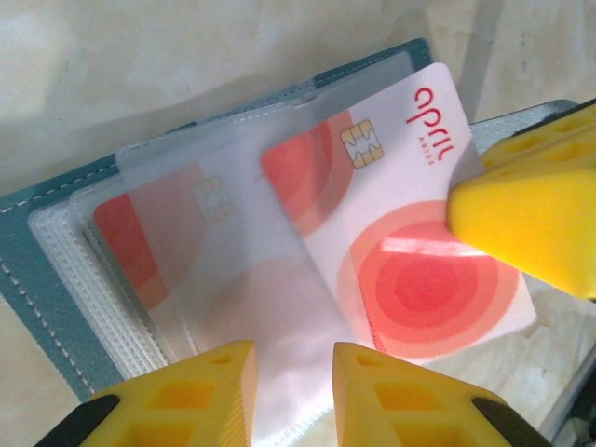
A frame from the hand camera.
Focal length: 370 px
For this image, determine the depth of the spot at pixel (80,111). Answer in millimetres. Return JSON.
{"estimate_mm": 89}
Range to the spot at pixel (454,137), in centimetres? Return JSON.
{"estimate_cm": 9.9}
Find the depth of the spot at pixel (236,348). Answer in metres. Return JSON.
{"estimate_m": 0.084}
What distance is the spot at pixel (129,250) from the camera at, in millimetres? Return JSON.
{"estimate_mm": 85}
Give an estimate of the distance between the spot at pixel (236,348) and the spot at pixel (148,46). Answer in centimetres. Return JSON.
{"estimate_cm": 8.1}
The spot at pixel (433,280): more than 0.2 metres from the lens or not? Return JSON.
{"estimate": false}
